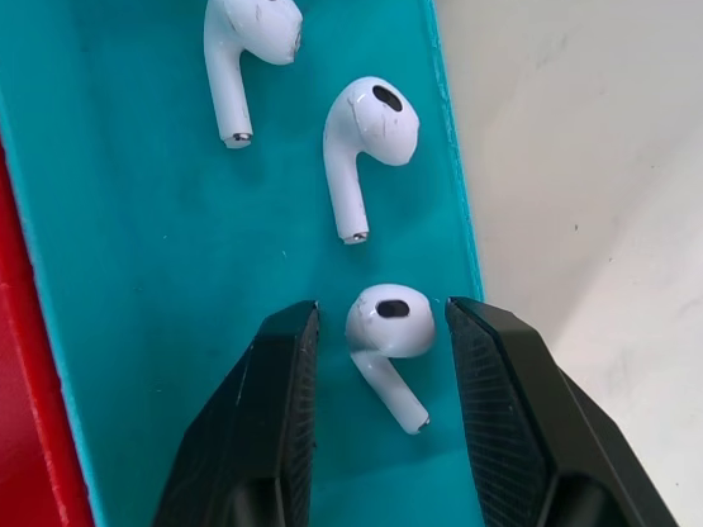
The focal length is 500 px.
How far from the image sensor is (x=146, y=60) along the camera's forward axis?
105 mm

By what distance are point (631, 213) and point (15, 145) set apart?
12.9 centimetres

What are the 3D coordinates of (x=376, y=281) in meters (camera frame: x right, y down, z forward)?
(0.006, 0.004, 0.112)

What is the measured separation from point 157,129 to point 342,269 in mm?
49

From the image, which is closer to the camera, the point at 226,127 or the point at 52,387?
the point at 52,387

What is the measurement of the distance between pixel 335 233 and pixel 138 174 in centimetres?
4.4

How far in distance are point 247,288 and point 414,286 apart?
0.037 metres

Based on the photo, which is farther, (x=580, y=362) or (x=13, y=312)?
(x=580, y=362)

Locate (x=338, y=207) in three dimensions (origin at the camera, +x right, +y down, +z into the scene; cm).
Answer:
(-0.3, -1.2, 10.5)

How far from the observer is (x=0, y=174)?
3.06 inches

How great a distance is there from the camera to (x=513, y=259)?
11.9 centimetres

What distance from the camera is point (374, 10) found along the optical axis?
110 millimetres

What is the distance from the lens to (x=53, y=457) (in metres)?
0.078

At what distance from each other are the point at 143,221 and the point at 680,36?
135mm

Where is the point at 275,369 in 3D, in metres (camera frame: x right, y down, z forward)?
(-0.011, 0.015, 0.071)

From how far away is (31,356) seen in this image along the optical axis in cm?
7.8

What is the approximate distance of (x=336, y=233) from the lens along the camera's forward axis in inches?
4.34

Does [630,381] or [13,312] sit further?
[630,381]

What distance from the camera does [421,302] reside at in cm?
10.2

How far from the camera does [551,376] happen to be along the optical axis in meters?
0.067
